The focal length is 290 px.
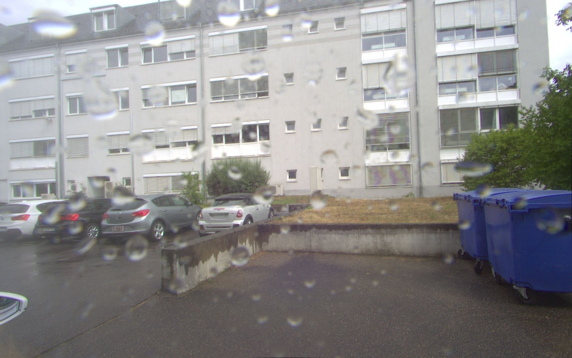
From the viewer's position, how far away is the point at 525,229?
3.45 meters

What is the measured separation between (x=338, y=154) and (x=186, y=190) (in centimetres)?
965

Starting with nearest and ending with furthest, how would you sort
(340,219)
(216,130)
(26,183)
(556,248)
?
(556,248) → (340,219) → (216,130) → (26,183)

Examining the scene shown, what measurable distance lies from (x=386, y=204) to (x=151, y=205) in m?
9.62

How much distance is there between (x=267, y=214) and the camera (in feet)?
36.6

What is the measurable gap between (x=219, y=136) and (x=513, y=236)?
2120cm

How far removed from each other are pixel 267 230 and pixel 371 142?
13.5m

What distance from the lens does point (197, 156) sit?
20.5 m

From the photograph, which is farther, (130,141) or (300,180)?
(130,141)

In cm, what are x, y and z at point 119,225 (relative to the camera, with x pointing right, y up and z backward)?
(-510, -122, -894)

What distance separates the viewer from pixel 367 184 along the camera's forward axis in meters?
18.2

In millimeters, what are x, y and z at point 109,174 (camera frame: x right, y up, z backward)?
(-12984, 681, -21435)

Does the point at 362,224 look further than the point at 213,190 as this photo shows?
No

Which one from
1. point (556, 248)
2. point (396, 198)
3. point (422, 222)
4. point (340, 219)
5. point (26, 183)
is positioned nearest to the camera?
point (556, 248)

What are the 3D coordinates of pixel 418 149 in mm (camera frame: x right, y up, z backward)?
(7994, 2023, -17722)

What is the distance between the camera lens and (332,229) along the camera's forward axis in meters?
6.50

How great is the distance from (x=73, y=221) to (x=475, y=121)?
2036 cm

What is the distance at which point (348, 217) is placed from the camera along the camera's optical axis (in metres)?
8.12

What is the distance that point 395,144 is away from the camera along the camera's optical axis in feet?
59.5

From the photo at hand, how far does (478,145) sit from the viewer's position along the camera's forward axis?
1338cm

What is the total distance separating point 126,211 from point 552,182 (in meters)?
12.6

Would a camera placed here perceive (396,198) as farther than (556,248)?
Yes

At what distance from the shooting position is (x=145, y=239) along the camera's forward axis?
32.5ft
